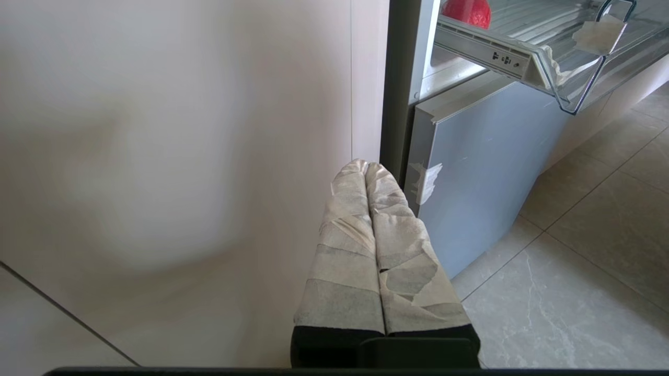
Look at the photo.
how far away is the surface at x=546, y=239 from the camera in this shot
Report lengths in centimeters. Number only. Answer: 129.3
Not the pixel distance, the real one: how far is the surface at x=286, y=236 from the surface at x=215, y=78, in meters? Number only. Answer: 0.311
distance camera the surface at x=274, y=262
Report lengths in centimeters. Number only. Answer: 62.4
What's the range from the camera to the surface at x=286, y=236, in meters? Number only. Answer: 0.600
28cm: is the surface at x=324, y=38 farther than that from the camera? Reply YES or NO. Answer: YES.
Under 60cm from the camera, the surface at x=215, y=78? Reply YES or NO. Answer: YES.
